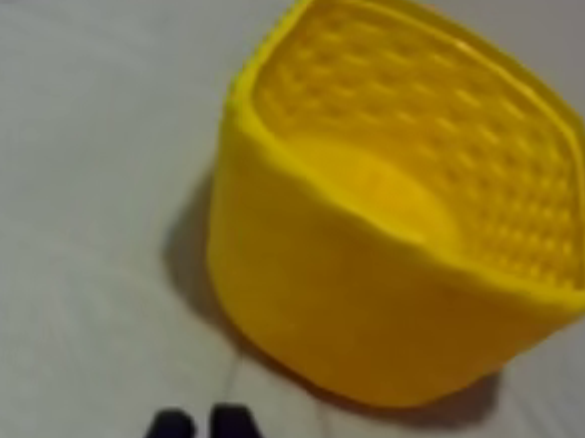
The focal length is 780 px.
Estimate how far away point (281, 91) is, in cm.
41.6
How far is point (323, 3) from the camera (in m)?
0.397
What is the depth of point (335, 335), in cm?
31.2
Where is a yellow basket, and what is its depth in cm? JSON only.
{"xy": [409, 253], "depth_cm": 26.6}
